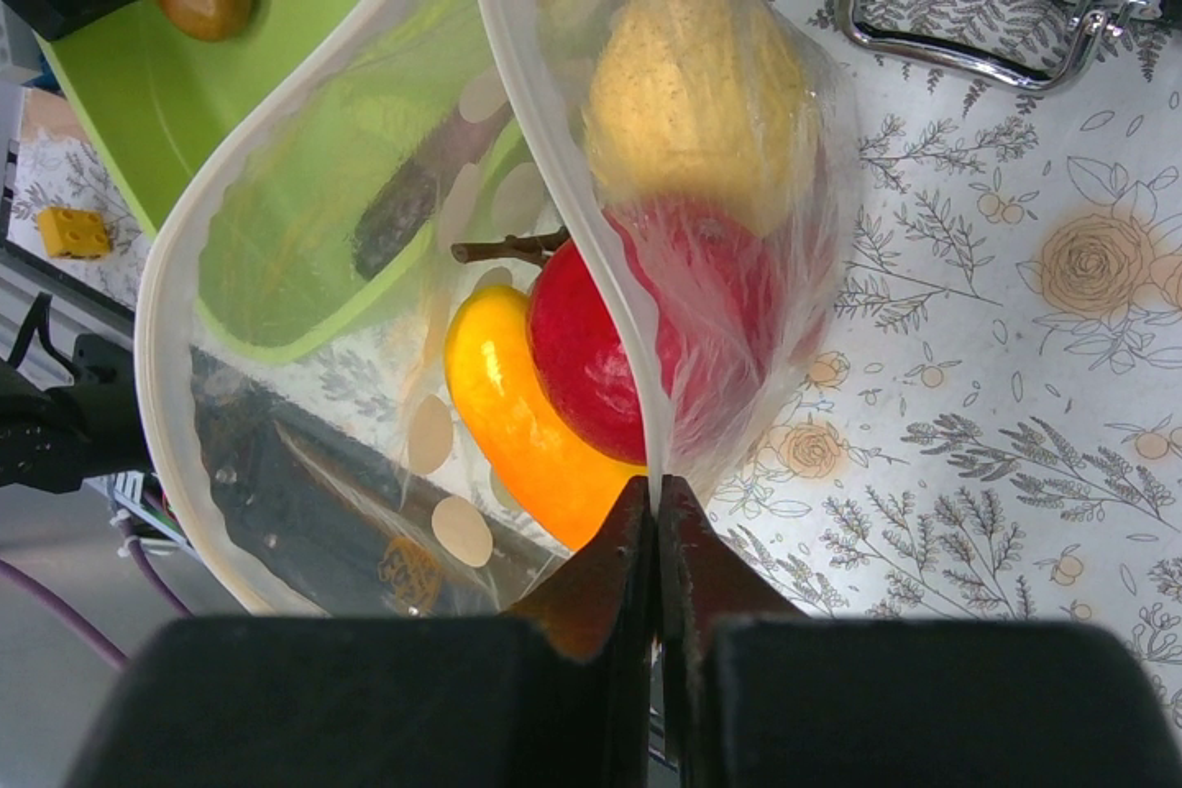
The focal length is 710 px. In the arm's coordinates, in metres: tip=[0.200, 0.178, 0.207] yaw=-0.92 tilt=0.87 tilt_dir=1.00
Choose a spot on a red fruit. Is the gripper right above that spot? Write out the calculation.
Red fruit: at (700, 266)
Going straight down, the gripper lands at: (827, 410)
Error right in the image ~ -0.002 m
Error up in the image ~ 0.050 m
Image right, in the arm's axes = (cos(yaw), sin(yaw)) = (cos(-0.92), sin(-0.92)) = (0.606, -0.796)
Image up, in the arm's axes = (-sin(yaw), cos(yaw)) = (0.796, 0.606)
Move = error right * image right + error up * image up = -0.002 * (0.606, -0.796) + 0.050 * (0.796, 0.606) = (0.039, 0.032) m
Target = tip + move = (0.200, 0.178) + (0.039, 0.032) = (0.239, 0.210) m
Distance to move = sqrt(0.039**2 + 0.032**2) = 0.050 m
Lined up (within 0.02 m)? 0.050 >= 0.02, so no
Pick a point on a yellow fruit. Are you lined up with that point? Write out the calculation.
Yellow fruit: at (700, 99)
Going straight down, the gripper lands at: (827, 410)
Error right in the image ~ -0.006 m
Error up in the image ~ 0.095 m
Image right, in the arm's axes = (cos(yaw), sin(yaw)) = (cos(-0.92), sin(-0.92)) = (0.606, -0.796)
Image up, in the arm's axes = (-sin(yaw), cos(yaw)) = (0.796, 0.606)
Move = error right * image right + error up * image up = -0.006 * (0.606, -0.796) + 0.095 * (0.796, 0.606) = (0.072, 0.062) m
Target = tip + move = (0.200, 0.178) + (0.072, 0.062) = (0.272, 0.240) m
Distance to move = sqrt(0.072**2 + 0.062**2) = 0.095 m
Lined up (within 0.02 m)? 0.095 >= 0.02, so no
